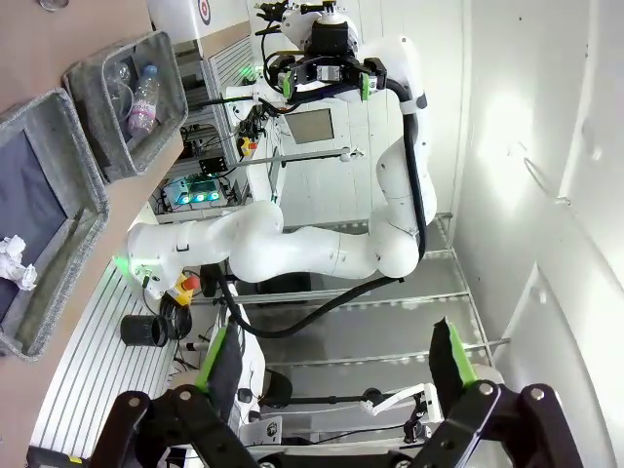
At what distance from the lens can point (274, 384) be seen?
2547 mm

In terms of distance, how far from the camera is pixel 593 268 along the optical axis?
58.76 inches

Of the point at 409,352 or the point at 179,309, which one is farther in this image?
the point at 409,352

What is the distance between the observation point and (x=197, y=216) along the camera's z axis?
211.8 centimetres

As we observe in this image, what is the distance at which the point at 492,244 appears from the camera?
293.1 centimetres

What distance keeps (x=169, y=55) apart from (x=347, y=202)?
135.97 inches

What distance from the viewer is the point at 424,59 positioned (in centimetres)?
294.1

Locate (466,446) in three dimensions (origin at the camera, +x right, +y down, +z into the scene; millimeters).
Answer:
(38, 53, 74)

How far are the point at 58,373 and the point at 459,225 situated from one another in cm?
398.0

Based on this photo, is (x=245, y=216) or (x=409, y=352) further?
(x=409, y=352)

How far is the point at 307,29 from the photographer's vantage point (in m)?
0.458

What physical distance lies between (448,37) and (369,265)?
2977 mm

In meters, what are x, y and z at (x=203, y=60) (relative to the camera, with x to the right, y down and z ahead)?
(-0.539, -0.849, 1.478)

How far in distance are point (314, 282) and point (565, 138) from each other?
9.196 feet

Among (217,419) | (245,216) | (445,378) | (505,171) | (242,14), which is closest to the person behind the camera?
(217,419)

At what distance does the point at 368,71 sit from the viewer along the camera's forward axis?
41.6 cm

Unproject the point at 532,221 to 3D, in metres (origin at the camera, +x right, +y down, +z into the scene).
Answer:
(1.526, -0.125, 2.178)

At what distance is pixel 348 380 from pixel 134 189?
8.631ft

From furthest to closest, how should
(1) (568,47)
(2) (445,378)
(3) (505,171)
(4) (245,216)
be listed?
(3) (505,171), (1) (568,47), (4) (245,216), (2) (445,378)

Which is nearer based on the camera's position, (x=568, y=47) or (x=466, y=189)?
(x=568, y=47)

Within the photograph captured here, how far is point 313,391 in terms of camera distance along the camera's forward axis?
2.835 metres

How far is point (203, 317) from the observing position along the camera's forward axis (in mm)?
1208

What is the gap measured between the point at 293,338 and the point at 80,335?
2.834 metres
